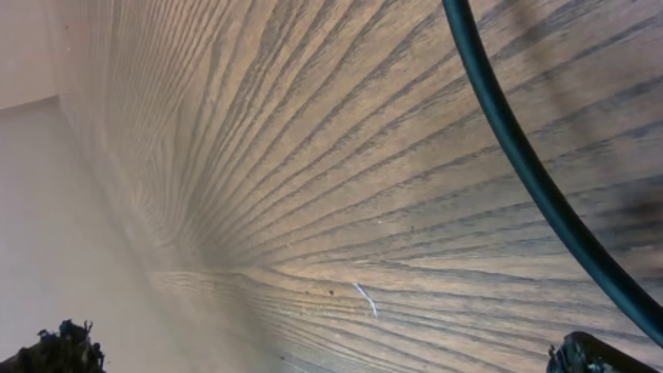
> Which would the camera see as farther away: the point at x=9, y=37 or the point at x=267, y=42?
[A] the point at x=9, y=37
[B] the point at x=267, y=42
[A] the point at x=9, y=37
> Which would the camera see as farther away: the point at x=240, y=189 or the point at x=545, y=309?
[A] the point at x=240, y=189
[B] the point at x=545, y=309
[A] the point at x=240, y=189
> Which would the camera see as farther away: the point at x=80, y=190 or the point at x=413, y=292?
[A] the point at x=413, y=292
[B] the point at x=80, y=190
[B] the point at x=80, y=190
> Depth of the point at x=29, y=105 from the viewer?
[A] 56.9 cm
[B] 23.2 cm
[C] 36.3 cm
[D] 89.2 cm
[D] 89.2 cm
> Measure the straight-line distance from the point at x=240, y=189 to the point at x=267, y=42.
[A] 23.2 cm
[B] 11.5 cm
[B] 11.5 cm
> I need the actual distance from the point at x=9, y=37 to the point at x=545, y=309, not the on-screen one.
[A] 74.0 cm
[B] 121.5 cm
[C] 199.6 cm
[A] 74.0 cm
